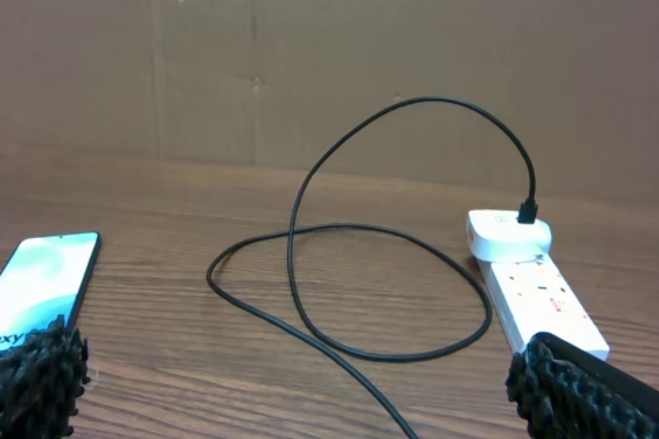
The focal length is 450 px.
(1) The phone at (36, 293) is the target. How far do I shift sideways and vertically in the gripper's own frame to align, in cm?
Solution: Left by 22.9 centimetres; down by 15.8 centimetres
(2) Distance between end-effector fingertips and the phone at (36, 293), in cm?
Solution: About 35.7 centimetres
